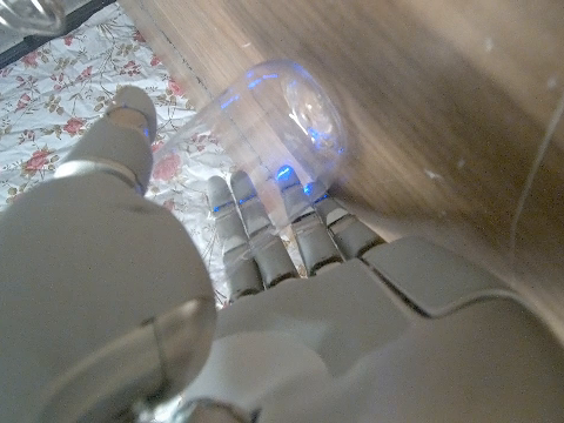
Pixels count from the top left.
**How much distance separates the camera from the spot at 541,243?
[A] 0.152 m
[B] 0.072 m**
[B]

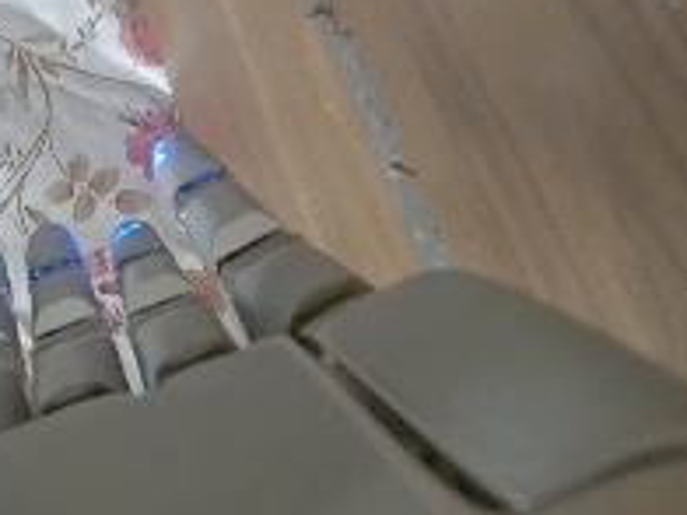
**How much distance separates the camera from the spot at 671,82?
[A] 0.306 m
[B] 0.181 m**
[B]

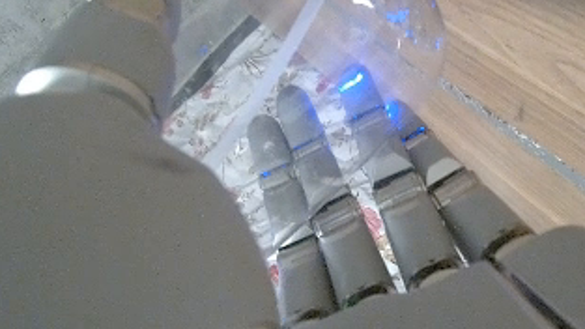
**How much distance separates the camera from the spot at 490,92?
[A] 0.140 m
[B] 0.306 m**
[B]

